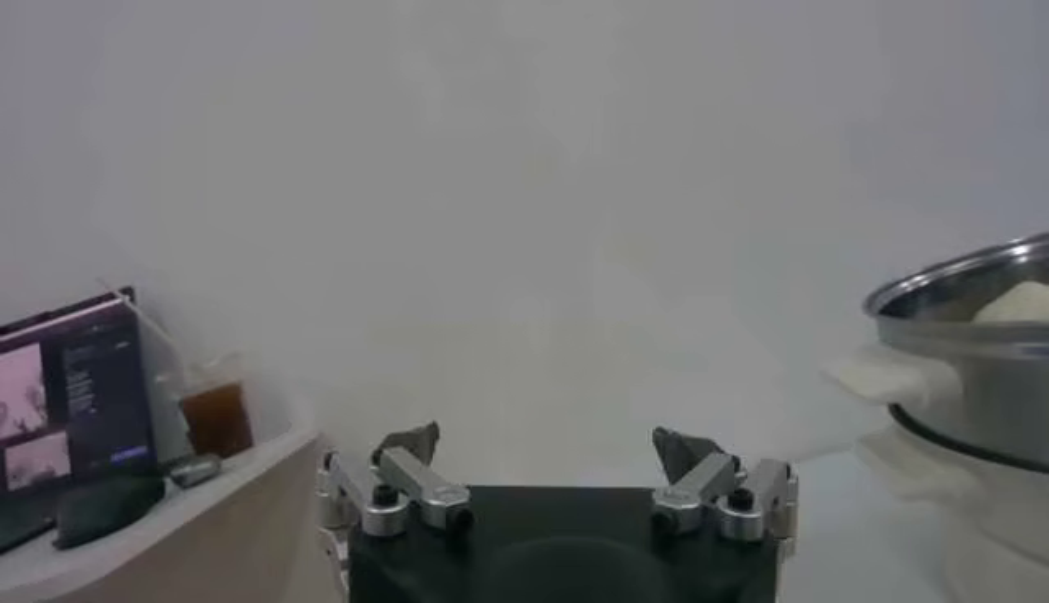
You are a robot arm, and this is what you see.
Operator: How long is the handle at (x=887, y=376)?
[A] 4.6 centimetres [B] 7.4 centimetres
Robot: B
